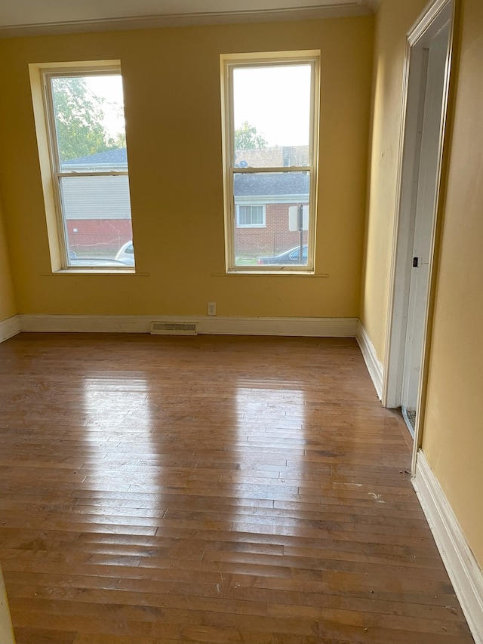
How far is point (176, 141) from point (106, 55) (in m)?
0.94

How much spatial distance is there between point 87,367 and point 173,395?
0.99 metres

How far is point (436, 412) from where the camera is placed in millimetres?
1937

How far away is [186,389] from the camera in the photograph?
3.28m

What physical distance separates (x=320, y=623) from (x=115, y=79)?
4.49 m

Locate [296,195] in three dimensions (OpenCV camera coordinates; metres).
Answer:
(0.52, -1.20, 4.26)

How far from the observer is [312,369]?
3617 mm

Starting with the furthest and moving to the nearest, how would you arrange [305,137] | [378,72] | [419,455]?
[305,137] → [378,72] → [419,455]

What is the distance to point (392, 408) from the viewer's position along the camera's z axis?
9.64 ft

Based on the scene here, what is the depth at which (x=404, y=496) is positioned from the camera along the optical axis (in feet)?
6.82

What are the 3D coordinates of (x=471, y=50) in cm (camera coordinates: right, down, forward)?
(80, -95, 158)

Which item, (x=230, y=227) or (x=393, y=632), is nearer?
(x=393, y=632)

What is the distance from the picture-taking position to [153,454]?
246 cm

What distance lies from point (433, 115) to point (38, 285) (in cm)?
390

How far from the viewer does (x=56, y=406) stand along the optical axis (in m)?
3.06

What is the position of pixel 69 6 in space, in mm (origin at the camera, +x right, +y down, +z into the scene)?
(-1348, -2477, 3543)

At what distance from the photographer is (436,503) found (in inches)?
72.8

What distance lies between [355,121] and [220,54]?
4.30ft

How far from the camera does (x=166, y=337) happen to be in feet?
14.7

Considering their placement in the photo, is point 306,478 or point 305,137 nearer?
point 306,478

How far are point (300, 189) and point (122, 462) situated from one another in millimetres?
2974

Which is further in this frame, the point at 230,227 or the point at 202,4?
the point at 230,227

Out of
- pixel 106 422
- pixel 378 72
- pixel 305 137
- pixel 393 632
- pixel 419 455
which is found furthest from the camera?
pixel 305 137
